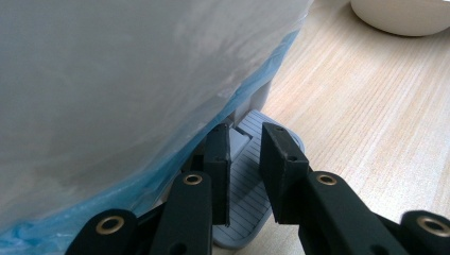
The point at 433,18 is 2.3 centimeters above the work surface.
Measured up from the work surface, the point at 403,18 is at 2.0 centimeters.
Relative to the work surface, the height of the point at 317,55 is 0.0 centimeters.
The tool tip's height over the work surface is 1.9 centimeters.
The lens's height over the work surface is 11.4 centimeters.
